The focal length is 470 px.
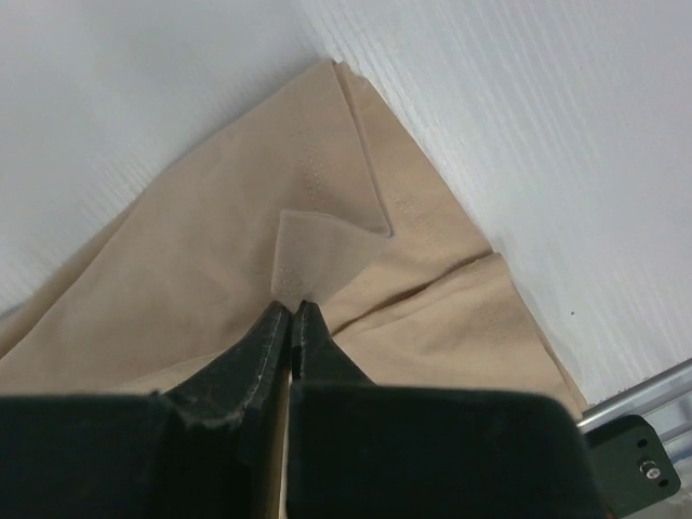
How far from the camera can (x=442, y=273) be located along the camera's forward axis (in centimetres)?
24.1

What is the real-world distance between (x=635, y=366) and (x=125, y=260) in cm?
28.5

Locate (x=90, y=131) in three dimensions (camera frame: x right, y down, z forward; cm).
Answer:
(-11.3, -5.7, 19.4)

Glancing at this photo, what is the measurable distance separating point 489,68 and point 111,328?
0.21 metres

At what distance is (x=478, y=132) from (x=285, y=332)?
148mm

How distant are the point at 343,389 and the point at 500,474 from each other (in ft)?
0.04

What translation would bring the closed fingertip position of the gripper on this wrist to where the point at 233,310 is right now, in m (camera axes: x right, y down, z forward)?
(-0.036, 0.008, 0.072)

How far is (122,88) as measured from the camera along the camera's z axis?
189 millimetres

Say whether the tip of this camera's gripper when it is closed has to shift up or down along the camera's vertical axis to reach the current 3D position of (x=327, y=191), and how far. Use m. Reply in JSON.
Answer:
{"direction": "up", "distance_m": 0.046}

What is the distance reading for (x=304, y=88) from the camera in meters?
0.19

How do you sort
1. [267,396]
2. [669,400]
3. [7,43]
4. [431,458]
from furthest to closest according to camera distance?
[669,400] > [7,43] > [267,396] > [431,458]

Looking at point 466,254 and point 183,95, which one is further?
point 466,254

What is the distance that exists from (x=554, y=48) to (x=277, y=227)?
14.3 cm

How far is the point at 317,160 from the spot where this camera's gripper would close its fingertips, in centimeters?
7.7

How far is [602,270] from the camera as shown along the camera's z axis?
0.25 meters

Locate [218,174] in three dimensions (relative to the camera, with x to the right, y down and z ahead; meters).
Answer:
(-0.056, -0.037, 0.200)

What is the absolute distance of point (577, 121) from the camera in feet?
0.72

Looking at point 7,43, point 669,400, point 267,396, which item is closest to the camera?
point 267,396

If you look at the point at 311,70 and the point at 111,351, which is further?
the point at 111,351

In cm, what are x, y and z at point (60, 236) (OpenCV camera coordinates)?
(-13.6, -1.1, 20.9)

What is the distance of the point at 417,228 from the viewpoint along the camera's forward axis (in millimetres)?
229

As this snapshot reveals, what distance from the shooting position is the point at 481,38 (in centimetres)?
20.1

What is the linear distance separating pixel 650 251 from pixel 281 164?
19.5 centimetres

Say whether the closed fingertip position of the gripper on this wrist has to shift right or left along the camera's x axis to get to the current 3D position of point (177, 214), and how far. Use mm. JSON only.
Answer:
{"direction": "left", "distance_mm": 58}

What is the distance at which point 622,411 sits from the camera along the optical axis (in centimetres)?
29.1

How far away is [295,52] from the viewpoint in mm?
193

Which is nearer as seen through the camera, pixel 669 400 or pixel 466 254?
pixel 466 254
